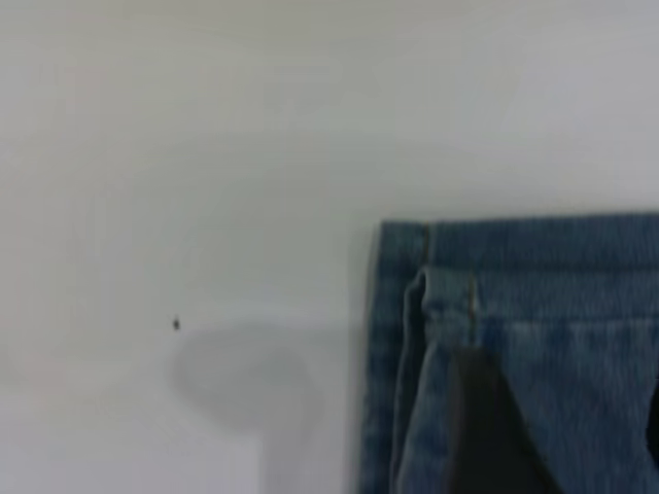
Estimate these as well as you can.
If you stretched a string from point (326, 77) straight to point (309, 360), how long would it be, in m? Reply in plain English. The vector from point (326, 77) to point (309, 360) has a length of 0.08 metres.
Is point (467, 385) set back farther from the camera than point (345, 278)? Answer yes or no. no
Tell me how far into the scene point (315, 373) sits, measured from the camera. I need it in m. Reply in plain English. The estimated depth of point (315, 373) from the camera is 0.18 metres.
Which is nearer to us in this shot, point (309, 360) or point (493, 475)? Reply in plain English. Depth-wise, of point (309, 360) and point (493, 475), the nearer is point (493, 475).
How far back from the lens is point (326, 77), in m? Reply in plain English. From the lens, point (326, 77) is about 0.17 metres away.
Please tell me the depth of point (331, 398) as seen from the camera. I need it in m. Reply in plain English. The distance between the lens and point (331, 398) is 0.18 metres.
